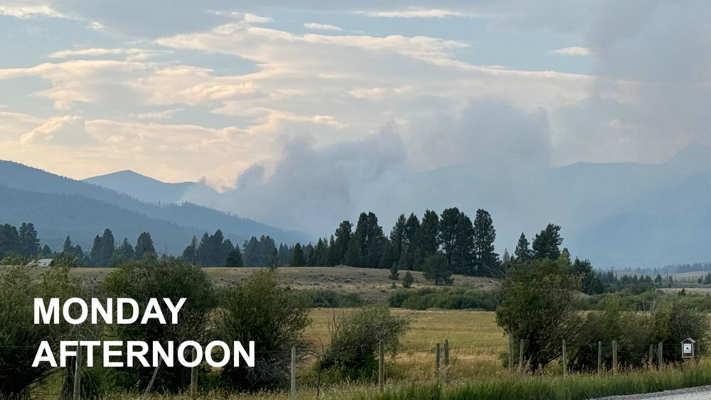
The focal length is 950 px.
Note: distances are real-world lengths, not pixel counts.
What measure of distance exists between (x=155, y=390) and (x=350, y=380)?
6.44 m

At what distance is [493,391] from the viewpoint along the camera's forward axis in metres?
22.4

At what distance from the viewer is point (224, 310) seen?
29.4m

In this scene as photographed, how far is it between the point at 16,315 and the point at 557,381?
14.3m

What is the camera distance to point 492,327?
65.3 metres

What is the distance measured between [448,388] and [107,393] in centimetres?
981

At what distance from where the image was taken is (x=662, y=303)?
40.2 metres

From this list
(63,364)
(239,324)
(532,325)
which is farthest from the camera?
(532,325)

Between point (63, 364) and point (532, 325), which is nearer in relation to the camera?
point (63, 364)

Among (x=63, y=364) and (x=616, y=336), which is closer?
(x=63, y=364)

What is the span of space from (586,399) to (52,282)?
14425 millimetres

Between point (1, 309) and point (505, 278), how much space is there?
63.2ft

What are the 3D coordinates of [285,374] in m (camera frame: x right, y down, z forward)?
(-2.10, 5.25, 28.55)

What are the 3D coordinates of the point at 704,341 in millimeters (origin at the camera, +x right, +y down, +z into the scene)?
(14506, 5885, 39594)

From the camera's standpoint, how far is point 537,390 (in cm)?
2375

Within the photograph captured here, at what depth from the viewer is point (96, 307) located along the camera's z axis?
84.7 ft

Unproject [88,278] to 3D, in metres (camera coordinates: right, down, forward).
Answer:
(-8.48, 2.49, 30.25)

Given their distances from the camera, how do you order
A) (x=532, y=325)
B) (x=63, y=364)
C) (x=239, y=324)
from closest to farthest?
(x=63, y=364), (x=239, y=324), (x=532, y=325)

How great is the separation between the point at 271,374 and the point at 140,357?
3921 millimetres

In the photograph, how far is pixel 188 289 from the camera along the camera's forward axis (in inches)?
1128

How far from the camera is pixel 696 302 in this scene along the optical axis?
75.4 m

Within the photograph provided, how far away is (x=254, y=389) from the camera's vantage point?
2812cm

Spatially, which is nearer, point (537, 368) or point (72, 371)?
point (72, 371)
